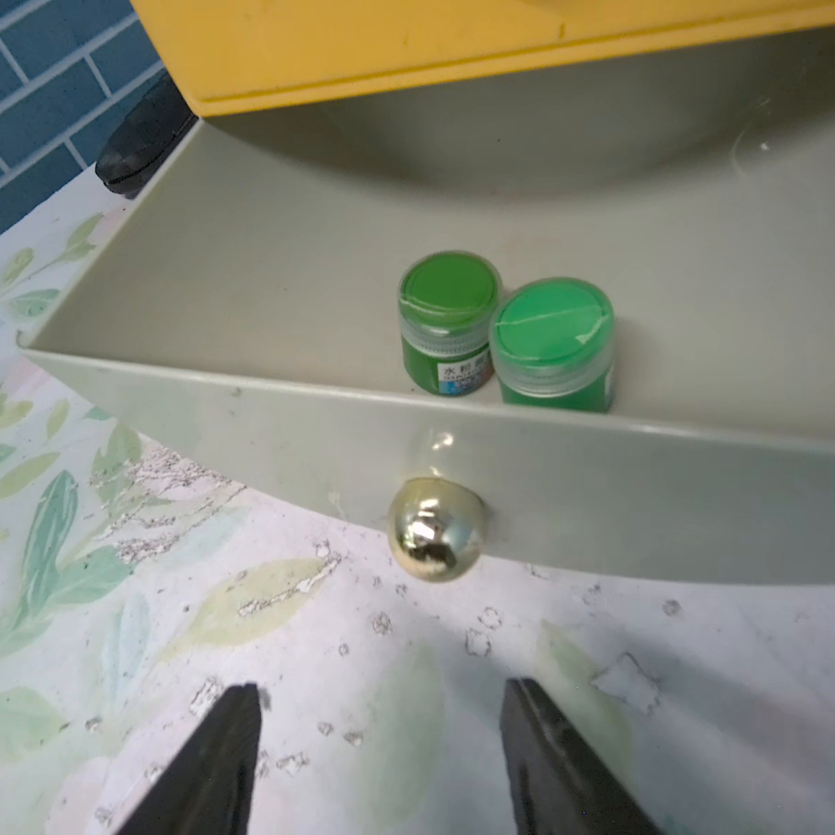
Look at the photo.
- Left of the end effector or right of it, where's the brass knob?
- Right.
- camera to the brass knob distance pls
- 0.10 m.
